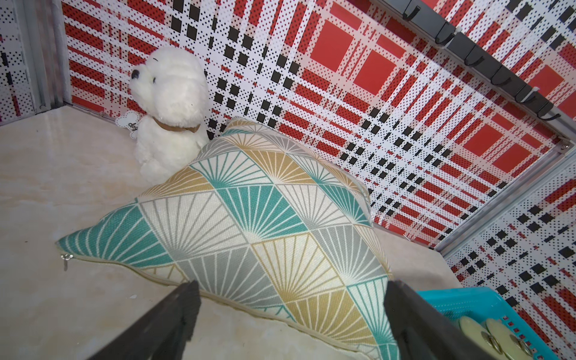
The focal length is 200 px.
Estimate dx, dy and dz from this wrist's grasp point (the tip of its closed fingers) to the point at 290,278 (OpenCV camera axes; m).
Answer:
(0.000, 0.047, 0.115)

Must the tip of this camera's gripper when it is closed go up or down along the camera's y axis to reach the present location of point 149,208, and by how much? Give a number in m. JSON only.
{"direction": "up", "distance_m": 0.021}

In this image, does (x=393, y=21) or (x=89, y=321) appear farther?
(x=393, y=21)

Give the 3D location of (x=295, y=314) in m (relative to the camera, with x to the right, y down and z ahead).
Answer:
(0.005, 0.134, 0.212)

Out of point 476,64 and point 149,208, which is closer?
point 149,208

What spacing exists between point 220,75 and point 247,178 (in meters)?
0.340

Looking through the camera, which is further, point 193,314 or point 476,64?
point 476,64

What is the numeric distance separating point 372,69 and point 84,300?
1.991 ft

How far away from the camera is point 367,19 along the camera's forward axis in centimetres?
41.1

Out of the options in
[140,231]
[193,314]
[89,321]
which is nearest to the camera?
[193,314]

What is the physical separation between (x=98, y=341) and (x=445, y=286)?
74.6 cm

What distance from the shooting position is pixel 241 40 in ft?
1.414

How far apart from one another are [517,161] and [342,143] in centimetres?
51.2

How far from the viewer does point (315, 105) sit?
511 mm

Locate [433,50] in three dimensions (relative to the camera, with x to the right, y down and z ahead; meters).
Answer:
(0.311, -0.261, 0.441)

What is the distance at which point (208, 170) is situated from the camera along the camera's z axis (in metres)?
0.241

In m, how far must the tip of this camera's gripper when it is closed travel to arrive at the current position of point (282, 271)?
0.123

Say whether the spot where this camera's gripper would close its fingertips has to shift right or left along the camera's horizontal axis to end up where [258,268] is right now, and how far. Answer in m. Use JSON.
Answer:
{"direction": "left", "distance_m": 0.034}

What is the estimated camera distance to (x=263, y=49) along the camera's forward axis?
440 mm

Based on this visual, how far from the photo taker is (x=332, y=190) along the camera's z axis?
0.878 ft

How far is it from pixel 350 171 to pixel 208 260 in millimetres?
506

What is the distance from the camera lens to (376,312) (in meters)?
0.209

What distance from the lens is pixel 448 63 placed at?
454mm

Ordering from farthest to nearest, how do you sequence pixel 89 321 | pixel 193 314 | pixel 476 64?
pixel 476 64 → pixel 89 321 → pixel 193 314

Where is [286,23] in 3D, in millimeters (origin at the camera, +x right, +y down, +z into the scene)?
(-9, -297, 414)

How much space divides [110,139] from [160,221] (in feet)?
1.158

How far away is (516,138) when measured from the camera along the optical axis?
54.6 cm
